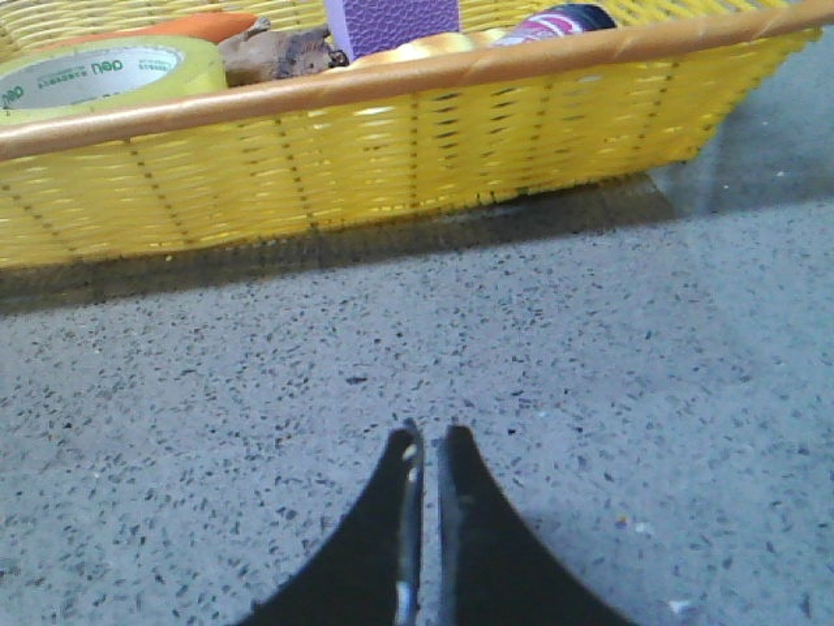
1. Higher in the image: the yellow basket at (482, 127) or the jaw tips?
The yellow basket at (482, 127).
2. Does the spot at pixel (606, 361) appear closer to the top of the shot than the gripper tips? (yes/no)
Yes.
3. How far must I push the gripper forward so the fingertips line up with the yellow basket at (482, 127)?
Approximately 11.7 centimetres.
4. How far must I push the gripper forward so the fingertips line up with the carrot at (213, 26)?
Approximately 32.4 centimetres.
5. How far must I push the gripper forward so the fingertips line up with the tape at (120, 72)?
Approximately 23.3 centimetres.
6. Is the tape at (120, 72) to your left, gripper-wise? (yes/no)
Yes.
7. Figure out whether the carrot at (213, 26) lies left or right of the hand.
Left.
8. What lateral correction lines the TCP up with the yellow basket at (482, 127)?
2.1 centimetres right.
